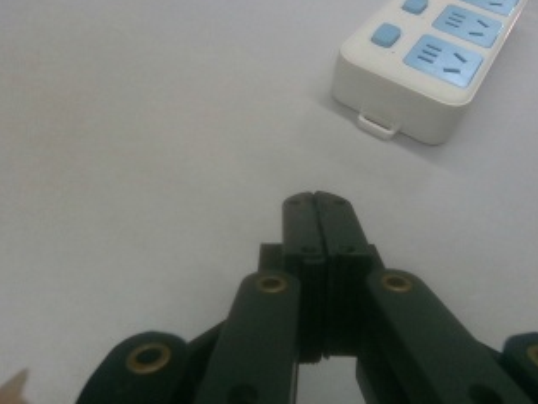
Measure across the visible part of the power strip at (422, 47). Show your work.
True size ≈ 6.8 cm
Endpoints: (372, 19), (482, 80)
Size in pixels = sqrt((482 - 372)^2 + (80 - 19)^2) = 126 px
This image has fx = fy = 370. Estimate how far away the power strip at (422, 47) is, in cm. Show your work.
Depth = focal length * true size / size in pixels = 370 * 6.8 / 126 = 20.0 cm
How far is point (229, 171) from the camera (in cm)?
17.7
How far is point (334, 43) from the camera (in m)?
0.243
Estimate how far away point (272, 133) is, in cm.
19.3
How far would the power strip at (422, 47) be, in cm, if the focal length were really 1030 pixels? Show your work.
Depth = focal length * true size / size in pixels = 1030 * 6.8 / 126 = 55.6 cm
